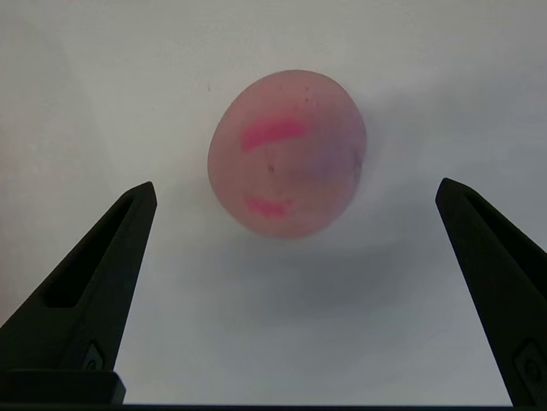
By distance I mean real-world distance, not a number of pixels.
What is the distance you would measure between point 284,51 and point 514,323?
0.155 metres

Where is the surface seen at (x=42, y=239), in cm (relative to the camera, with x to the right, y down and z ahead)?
(-13.5, 2.0, 20.9)

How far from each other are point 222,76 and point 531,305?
0.163 meters

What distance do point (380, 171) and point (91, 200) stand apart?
0.161 meters

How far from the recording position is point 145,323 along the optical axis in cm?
21.9

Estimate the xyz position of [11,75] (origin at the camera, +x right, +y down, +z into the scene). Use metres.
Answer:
(-0.139, -0.069, 0.190)

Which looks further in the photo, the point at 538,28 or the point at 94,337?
the point at 538,28

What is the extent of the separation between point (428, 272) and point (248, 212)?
108 millimetres

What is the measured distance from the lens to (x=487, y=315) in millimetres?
98

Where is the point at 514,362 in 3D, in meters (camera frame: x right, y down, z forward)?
(0.056, 0.037, 0.087)

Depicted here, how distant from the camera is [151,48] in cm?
18.8

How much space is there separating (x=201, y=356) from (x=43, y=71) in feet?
0.604

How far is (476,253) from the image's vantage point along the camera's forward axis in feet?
0.340

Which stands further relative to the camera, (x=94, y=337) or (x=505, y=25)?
(x=505, y=25)

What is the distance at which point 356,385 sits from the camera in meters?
0.227

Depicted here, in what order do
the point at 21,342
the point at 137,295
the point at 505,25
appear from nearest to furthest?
1. the point at 21,342
2. the point at 505,25
3. the point at 137,295

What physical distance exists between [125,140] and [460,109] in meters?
0.178

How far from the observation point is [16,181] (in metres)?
0.202

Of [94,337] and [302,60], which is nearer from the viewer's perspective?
[94,337]

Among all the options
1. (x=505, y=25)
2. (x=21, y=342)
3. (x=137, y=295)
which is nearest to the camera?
(x=21, y=342)

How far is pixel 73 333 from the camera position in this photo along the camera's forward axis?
0.071 meters

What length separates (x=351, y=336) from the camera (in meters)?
0.220

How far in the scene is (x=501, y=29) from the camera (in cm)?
18.6
